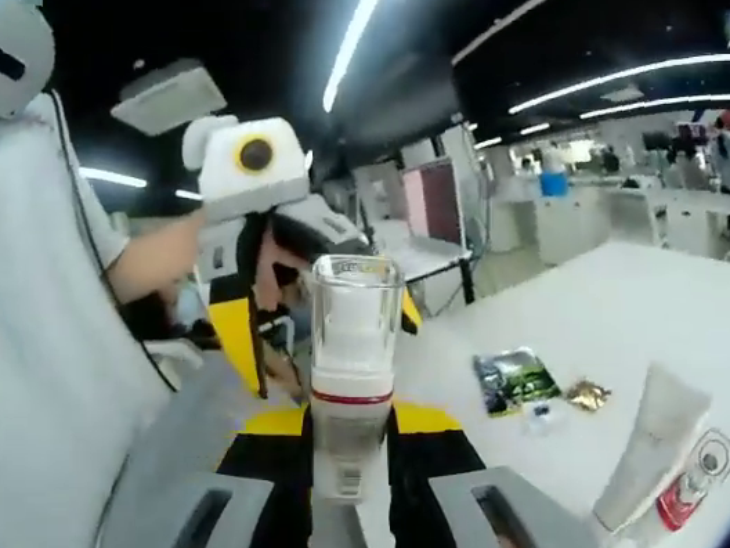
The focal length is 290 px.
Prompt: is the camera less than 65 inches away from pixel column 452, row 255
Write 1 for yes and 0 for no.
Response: 1

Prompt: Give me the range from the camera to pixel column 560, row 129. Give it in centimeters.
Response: 364.5 centimeters or so.

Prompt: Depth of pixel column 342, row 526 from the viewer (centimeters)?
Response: Pixel column 342, row 526 sits about 23.1 centimeters away.

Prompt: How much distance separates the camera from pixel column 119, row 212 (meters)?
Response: Looks like 2.970 meters.

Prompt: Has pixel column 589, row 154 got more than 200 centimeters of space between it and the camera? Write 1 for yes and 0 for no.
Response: 1

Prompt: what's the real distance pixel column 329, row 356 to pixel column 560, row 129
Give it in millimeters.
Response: Somewhere around 5426 millimeters.

